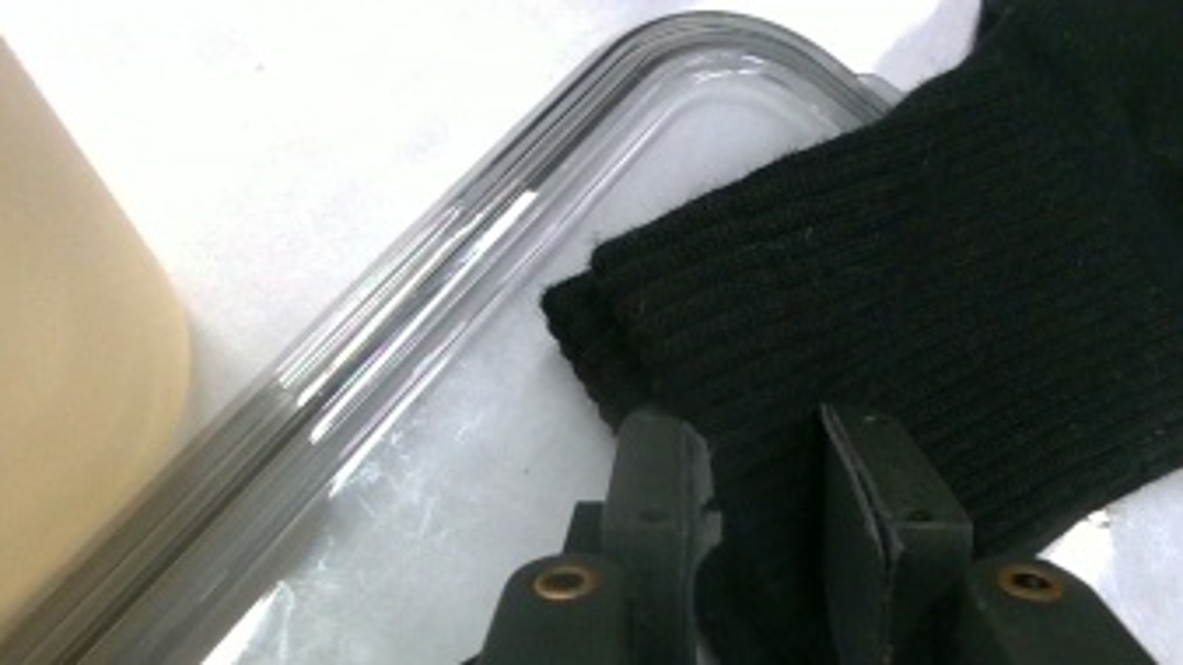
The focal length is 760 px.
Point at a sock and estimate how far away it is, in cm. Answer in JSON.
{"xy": [1023, 267], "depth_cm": 11.7}
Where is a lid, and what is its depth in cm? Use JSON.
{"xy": [323, 547], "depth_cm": 10.1}
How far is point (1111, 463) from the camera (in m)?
0.107
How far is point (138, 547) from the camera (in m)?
0.094
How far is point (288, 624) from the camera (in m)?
0.098
